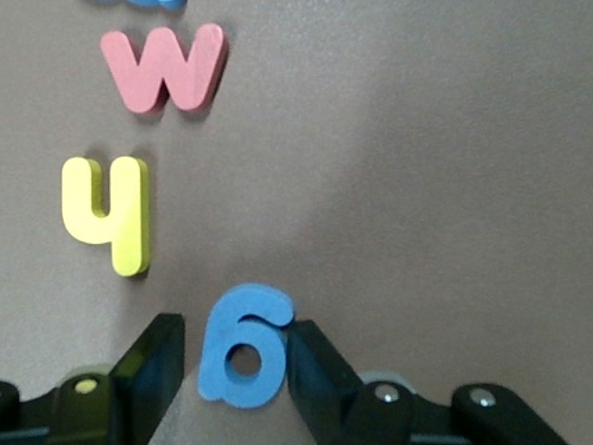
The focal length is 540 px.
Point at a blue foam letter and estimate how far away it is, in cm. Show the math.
Location: (251, 315)
Edges: (237, 407), (254, 285)
Size in the image = √((254 − 237)² + (407 − 285)²) = 123 px
Actual size ≈ 3.4 cm
Depth = focal length × actual size / size in the image = 540 × 3.4 / 123 = 14.9 cm
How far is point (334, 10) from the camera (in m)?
0.15
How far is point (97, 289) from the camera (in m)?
0.16
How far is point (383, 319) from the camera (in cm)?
15.0
